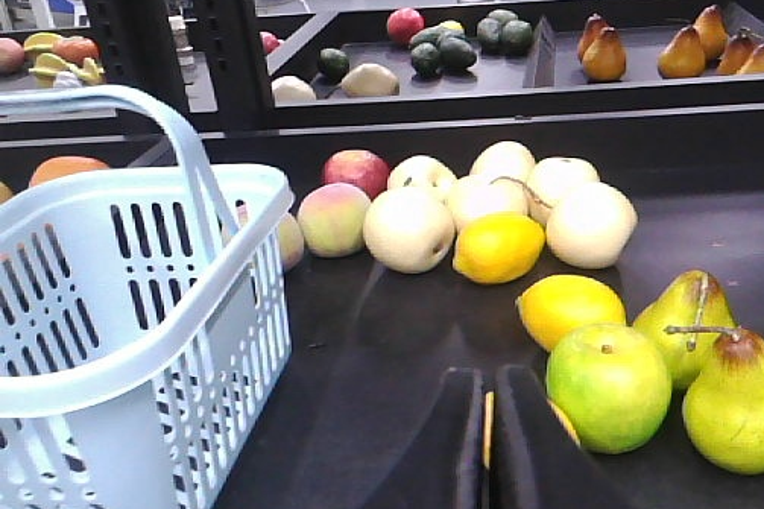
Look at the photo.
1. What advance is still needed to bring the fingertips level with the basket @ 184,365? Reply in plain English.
Something like 10.1in.
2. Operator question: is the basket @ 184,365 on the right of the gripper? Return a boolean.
False
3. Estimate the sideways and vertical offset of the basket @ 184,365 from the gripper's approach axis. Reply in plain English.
The gripper should go 6.2in left and 5.5in down.
